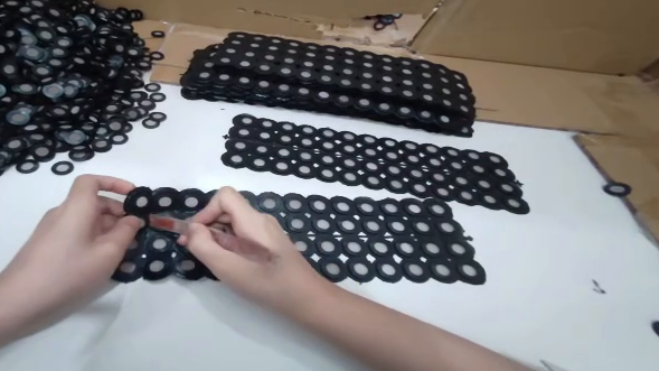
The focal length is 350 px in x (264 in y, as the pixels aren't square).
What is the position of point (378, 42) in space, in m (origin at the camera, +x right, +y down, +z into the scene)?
(0.072, -0.287, 0.553)

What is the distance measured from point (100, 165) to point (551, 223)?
42.4 cm

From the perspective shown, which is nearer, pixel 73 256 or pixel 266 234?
pixel 73 256

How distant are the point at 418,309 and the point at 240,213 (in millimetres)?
165

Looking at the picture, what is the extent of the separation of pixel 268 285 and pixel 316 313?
0.111 feet

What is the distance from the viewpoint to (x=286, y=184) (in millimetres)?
335

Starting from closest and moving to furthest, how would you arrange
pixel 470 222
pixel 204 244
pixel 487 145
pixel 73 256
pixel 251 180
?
pixel 73 256
pixel 204 244
pixel 251 180
pixel 470 222
pixel 487 145

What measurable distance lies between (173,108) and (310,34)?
26.8 cm

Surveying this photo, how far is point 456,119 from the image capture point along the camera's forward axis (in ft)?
1.444

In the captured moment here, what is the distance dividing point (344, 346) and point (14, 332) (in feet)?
0.592

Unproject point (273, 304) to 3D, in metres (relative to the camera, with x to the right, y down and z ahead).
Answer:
(-0.036, 0.096, 0.230)

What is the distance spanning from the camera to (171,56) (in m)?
0.398

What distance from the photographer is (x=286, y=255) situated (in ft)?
0.782

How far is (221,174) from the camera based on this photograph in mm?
319

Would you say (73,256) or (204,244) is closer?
(73,256)

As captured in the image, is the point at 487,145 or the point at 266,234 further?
the point at 487,145

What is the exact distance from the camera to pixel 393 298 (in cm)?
30.4

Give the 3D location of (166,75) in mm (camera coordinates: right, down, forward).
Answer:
(-190, -174, 376)

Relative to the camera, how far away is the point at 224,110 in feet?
1.230

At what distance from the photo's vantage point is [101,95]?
0.310m

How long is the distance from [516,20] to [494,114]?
6.58 inches

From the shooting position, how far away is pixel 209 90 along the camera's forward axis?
1.184 feet

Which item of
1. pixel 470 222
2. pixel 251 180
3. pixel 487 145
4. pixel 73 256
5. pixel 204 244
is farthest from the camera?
pixel 487 145
